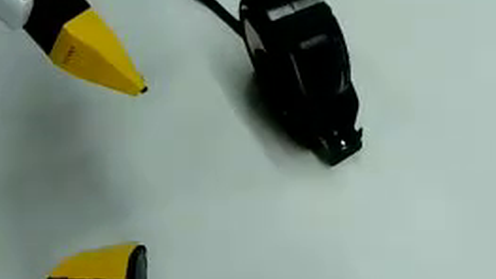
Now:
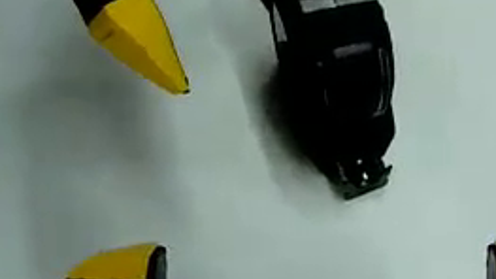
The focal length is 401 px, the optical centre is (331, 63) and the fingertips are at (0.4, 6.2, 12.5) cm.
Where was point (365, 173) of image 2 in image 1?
[343, 141]
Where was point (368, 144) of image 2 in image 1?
[340, 116]
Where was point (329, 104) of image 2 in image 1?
[305, 91]
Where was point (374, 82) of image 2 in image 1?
[334, 66]
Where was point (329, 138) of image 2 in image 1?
[307, 117]
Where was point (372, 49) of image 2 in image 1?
[328, 39]
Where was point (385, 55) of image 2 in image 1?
[339, 43]
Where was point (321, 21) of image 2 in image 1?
[286, 24]
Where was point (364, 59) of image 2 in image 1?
[324, 47]
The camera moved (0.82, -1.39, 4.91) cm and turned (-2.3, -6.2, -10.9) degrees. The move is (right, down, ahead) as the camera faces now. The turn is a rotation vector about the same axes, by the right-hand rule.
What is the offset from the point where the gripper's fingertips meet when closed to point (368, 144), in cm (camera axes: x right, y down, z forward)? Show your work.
Same point in image 1: (340, 116)
Lens distortion: small
Corrected for the turn = (340, 116) rotated by (2.3, 6.2, 10.9) degrees = (375, 105)
Shift in y = 105 − 144 = -39 px
Pixels from centre = 105 − 63 = 42 px
Depth = (focal length × move down − pixels from centre × move ahead) / shift = (401 × (-1.39) − 42 × 4.91) / (-39) = (-557.39 − 206.22) / (-39) = -763.61 / (-39) = 19.6 cm
Right of the camera = (x − centre x) × depth / focal length = (368 − 331) × 19.6 / 401 = 1.8 cm
Down from the camera = (y − centre y) × depth / focal length = (144 − 63) × 19.6 / 401 = 4.0 cm
From the fingertips = (right, down, depth) − fingertips = (1.8, 4.0, 19.6) − (0.4, 6.2, 12.5) = (1.4, -2.2, 7.1) cm
Between the fingers? no
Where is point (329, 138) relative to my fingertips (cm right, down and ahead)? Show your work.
Same point in image 1: (307, 117)
Lens distortion: small
Corrected for the turn = (307, 117) rotated by (2.3, 6.2, 10.9) degrees = (342, 99)
Shift in y = 99 − 138 = -39 px
Pixels from centre = 99 − 63 = 36 px
Depth = (focal length × move down − pixels from centre × move ahead) / shift = (401 × (-1.39) − 36 × 4.91) / (-39) = (-557.39 − 176.76) / (-39) = -734.15 / (-39) = 18.8 cm
Right of the camera = (x − centre x) × depth / focal length = (329 − 331) × 18.8 / 401 = -0.1 cm
Down from the camera = (y − centre y) × depth / focal length = (138 − 63) × 18.8 / 401 = 3.5 cm
From the fingertips = (right, down, depth) − fingertips = (-0.1, 3.5, 18.8) − (0.4, 6.2, 12.5) = (-0.5, -2.7, 6.3) cm
Between the fingers? no
